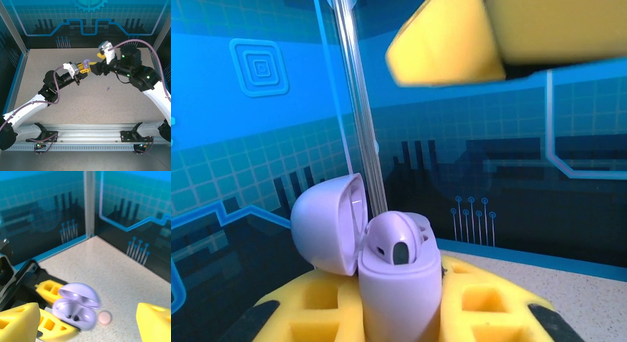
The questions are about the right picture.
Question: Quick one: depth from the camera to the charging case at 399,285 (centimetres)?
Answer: 5.8 cm.

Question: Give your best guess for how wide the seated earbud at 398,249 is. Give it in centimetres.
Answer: 1.3 cm.

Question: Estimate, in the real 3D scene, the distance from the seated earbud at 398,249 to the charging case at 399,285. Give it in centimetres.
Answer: 0.8 cm.

